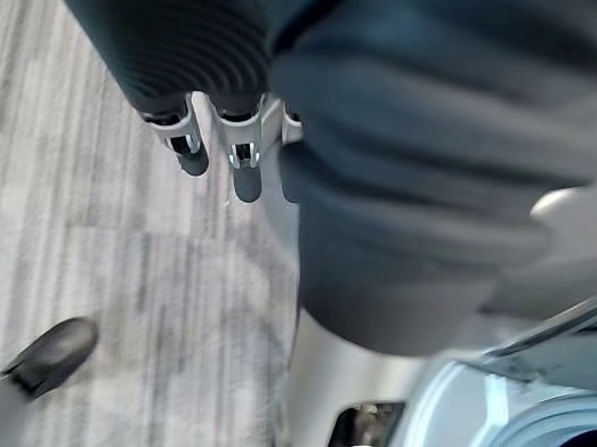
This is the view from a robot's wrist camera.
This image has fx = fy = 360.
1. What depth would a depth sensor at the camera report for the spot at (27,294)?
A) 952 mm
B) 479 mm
B
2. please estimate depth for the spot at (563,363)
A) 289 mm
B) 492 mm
A
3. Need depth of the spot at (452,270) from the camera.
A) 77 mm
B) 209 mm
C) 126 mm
A
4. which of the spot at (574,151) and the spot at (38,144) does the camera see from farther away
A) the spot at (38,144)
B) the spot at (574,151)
A
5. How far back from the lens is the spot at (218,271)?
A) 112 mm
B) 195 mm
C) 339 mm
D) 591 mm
D
